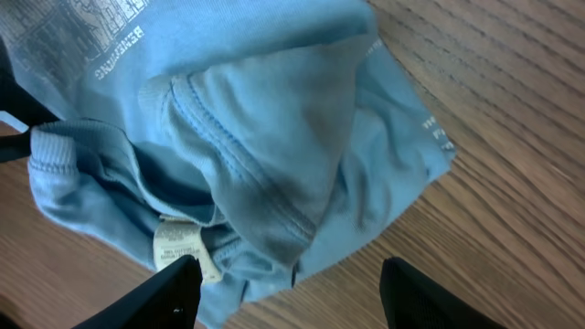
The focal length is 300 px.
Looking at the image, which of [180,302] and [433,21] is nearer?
[180,302]

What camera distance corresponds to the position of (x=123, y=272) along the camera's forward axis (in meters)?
0.23

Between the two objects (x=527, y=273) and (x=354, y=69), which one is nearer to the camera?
(x=354, y=69)

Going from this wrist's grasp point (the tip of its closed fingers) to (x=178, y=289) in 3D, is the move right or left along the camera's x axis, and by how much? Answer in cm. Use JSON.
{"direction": "left", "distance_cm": 2.9}

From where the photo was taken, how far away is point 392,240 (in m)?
0.17

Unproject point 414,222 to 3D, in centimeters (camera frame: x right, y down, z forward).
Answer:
(7.1, 3.4, 16.7)

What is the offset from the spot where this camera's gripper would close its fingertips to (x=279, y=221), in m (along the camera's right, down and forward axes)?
(-0.004, -0.010, 0.030)

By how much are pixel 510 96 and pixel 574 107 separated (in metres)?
0.03

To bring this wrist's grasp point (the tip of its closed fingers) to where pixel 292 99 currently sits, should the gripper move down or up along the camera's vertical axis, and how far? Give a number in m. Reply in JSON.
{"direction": "up", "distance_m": 0.060}

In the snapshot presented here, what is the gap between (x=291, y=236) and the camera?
127 millimetres

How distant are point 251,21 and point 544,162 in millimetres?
159

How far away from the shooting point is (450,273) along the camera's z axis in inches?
6.75

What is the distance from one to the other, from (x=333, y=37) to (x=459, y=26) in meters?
0.06

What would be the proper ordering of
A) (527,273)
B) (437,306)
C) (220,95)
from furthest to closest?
(527,273) > (220,95) > (437,306)

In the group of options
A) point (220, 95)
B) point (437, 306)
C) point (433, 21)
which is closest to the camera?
point (437, 306)

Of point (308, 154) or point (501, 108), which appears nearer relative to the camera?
point (308, 154)

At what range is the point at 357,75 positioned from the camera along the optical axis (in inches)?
5.66

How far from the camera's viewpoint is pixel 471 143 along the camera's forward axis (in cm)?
15.0

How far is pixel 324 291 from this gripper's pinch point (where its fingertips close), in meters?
0.11

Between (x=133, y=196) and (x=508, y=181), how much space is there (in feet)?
0.65

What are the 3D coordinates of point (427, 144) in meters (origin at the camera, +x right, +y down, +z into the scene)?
(0.068, -0.009, 0.145)

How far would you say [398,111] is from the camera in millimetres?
145

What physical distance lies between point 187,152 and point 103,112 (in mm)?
78

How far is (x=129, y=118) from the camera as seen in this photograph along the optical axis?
159 millimetres

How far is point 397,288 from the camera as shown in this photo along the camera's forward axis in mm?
82

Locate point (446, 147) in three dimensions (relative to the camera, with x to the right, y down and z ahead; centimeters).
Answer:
(7.9, -0.8, 14.8)

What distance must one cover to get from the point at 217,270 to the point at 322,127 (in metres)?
0.09
